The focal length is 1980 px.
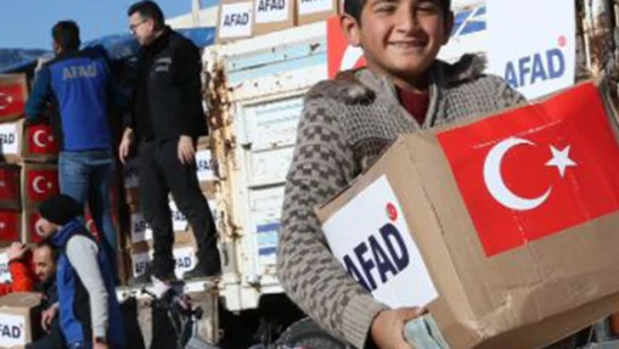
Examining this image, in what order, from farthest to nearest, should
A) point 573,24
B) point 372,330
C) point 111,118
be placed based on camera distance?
point 111,118, point 573,24, point 372,330

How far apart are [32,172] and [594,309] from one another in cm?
1020

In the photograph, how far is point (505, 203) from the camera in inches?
146

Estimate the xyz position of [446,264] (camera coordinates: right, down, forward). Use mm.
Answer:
(253, 165, 3635)

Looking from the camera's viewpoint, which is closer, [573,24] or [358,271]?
[358,271]

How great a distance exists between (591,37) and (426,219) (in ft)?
22.9

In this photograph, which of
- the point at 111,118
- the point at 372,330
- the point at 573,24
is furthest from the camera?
the point at 111,118

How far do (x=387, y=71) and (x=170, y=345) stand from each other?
8120 mm

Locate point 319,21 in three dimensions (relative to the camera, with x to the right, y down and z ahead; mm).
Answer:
(57, -890, 11515)

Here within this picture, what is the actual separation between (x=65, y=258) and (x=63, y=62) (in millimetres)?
2411

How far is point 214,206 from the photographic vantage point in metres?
12.2

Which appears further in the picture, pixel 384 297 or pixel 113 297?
pixel 113 297

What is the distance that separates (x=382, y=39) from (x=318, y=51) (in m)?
7.60

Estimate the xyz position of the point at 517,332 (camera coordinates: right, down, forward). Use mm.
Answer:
(379, 289, 3603)

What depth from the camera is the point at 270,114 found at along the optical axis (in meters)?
11.8

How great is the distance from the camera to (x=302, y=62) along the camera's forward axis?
37.9 feet

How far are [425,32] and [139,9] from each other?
8.85 metres

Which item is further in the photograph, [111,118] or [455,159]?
[111,118]

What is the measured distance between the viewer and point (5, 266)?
13.4 metres

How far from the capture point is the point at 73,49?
44.4 feet

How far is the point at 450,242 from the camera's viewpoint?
3649 millimetres

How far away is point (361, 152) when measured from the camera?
3.89 metres

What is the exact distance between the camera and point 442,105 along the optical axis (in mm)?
3962
